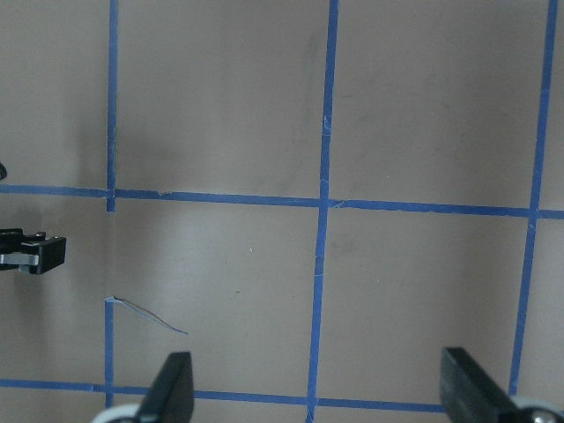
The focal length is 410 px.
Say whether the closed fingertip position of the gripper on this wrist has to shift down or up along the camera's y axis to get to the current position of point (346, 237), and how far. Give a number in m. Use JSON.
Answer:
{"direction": "up", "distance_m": 0.028}

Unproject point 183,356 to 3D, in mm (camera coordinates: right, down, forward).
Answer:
(-35, 50, 142)

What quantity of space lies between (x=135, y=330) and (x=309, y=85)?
1.155ft

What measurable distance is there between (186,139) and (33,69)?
0.190 meters

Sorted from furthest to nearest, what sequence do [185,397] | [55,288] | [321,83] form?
1. [55,288]
2. [321,83]
3. [185,397]

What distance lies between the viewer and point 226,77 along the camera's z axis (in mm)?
457

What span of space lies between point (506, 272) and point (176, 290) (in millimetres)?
384

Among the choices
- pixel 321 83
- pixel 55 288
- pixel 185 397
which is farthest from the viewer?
pixel 55 288

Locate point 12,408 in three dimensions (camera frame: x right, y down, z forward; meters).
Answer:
(-0.338, 0.245, 0.506)

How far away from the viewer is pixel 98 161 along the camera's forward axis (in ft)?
1.545

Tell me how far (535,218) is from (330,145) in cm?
24.6

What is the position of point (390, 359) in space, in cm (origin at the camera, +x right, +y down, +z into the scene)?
(12.7, 17.5, 48.6)

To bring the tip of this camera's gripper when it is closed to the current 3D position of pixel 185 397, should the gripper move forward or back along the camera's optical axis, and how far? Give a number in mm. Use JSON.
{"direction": "back", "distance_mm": 24}

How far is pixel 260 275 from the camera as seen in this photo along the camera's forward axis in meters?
0.480

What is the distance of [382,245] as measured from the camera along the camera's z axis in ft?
1.549

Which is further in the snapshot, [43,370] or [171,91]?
[43,370]

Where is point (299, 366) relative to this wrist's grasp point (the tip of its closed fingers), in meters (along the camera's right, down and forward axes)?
(0.007, 0.127, 0.330)

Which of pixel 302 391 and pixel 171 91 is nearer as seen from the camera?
pixel 171 91

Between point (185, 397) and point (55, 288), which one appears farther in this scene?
point (55, 288)

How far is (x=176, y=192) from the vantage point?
1.549 feet

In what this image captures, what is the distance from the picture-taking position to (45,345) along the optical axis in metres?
0.496

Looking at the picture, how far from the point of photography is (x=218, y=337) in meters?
0.489

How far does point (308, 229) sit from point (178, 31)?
26.5 centimetres

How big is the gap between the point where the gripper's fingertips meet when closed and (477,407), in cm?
6.1

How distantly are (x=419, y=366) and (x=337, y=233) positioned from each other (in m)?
0.186

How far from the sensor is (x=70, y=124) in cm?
46.7

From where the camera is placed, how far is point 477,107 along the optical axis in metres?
0.454
